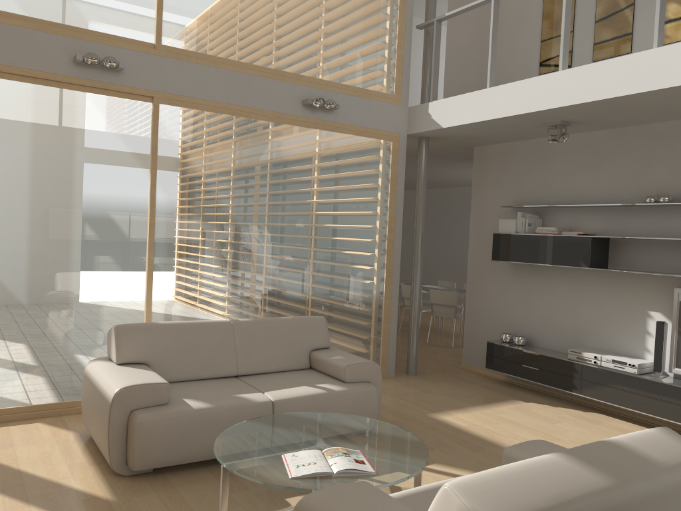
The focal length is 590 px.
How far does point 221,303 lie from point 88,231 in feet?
4.30

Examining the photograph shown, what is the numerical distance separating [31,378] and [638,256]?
5318mm

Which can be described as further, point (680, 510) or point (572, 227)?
point (572, 227)

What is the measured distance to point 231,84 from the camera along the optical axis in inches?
212

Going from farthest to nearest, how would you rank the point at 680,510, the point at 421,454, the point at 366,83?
the point at 366,83
the point at 421,454
the point at 680,510

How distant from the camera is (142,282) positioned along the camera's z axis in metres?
5.06

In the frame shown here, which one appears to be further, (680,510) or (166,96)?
(166,96)

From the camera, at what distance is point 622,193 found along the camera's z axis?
5.57m

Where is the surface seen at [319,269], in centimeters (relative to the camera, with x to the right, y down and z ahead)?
(-21, 14, 600)

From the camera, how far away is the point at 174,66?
5081 millimetres

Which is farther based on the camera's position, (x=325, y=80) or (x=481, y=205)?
(x=481, y=205)

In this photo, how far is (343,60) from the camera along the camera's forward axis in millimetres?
6019

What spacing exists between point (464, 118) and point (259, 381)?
3.23 m

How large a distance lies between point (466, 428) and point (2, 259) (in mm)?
3906

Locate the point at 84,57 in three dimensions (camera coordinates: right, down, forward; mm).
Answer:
(-1972, -1526, 4549)

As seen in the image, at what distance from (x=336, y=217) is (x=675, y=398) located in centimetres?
343

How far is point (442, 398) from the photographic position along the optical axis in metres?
5.81

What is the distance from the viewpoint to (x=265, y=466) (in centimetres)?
298

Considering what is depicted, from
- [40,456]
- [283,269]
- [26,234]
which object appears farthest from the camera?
[283,269]

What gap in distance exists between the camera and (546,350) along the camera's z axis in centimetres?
614

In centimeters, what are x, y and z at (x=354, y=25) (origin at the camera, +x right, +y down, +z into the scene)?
(15, -237, 607)

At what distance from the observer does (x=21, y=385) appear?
459 centimetres

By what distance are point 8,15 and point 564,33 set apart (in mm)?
4380
